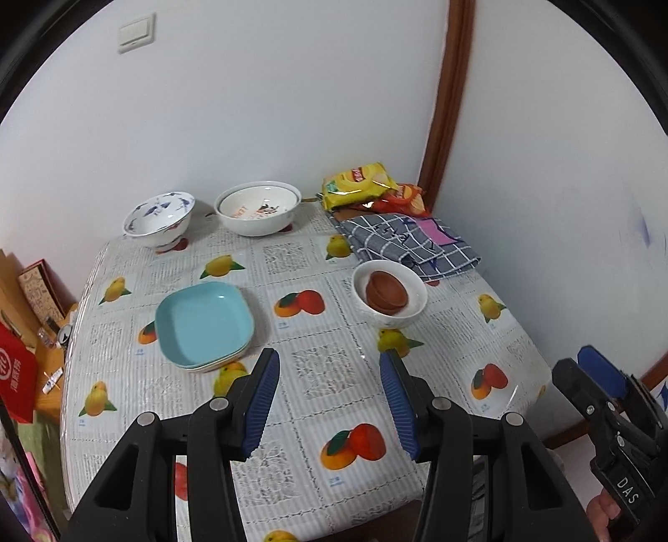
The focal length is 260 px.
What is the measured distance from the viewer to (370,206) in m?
0.620

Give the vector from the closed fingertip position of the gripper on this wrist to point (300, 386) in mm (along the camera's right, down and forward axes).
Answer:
(-39, 95, 197)

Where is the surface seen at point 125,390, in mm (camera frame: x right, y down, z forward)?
(-308, 152, 274)

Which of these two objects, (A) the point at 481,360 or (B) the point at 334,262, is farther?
(B) the point at 334,262

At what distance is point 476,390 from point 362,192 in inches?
19.14

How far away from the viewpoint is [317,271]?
1.578 feet

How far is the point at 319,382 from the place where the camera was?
33.4cm

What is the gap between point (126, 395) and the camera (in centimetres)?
26.8

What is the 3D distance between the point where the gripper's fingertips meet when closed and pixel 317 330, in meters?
0.265

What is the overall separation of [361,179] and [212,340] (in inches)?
19.21

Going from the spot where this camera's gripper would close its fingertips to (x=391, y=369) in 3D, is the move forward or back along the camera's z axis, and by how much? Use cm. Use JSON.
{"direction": "back", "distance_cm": 2.5}

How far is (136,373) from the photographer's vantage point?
11.65 inches

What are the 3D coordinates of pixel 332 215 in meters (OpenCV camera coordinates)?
(0.007, -0.182, 0.612)

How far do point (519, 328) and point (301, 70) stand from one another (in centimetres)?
74.7

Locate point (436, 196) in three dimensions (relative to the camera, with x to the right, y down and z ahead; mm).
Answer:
(354, -313, 764)

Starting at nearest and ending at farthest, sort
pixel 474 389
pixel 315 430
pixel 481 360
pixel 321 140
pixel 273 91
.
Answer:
pixel 315 430, pixel 474 389, pixel 481 360, pixel 273 91, pixel 321 140

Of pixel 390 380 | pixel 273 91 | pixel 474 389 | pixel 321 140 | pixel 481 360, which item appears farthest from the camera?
pixel 321 140

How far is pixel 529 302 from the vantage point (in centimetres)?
51.2

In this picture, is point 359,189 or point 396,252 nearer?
point 396,252

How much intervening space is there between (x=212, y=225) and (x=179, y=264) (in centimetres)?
14.5

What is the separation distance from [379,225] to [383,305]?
0.224m

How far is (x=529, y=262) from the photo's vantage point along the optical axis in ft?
1.626

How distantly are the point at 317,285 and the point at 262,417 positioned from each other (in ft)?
1.243

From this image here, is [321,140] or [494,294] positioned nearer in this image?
[494,294]

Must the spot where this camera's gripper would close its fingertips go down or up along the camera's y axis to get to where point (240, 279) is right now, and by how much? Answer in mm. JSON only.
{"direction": "up", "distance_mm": 54}

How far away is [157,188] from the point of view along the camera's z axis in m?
0.497

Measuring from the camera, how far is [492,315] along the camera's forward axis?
444 millimetres
